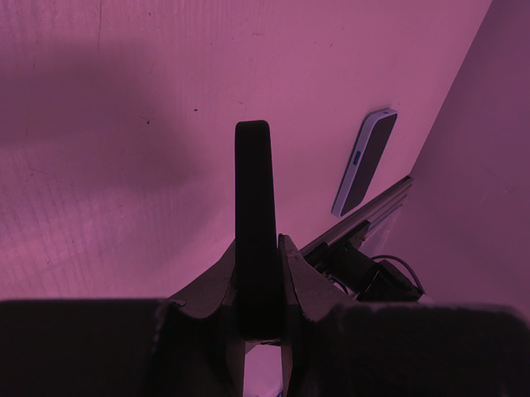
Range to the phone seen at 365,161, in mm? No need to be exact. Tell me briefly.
Maybe 411 mm.
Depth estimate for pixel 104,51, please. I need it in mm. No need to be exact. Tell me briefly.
About 143 mm.
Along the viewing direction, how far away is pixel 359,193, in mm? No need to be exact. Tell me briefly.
I'd say 458 mm.
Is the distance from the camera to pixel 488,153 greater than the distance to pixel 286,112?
yep
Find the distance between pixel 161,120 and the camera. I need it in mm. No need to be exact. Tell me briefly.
183 mm or so.
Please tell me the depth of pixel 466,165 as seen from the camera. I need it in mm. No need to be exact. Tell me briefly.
Depth: 647 mm.
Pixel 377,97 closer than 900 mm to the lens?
yep
